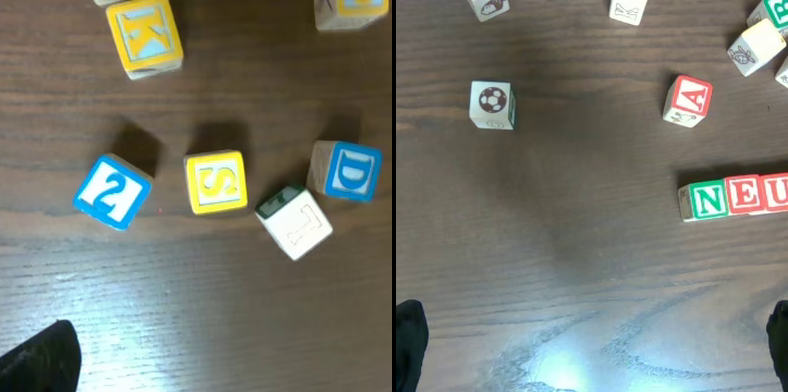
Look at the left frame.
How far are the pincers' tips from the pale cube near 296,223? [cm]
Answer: 12.4 centimetres
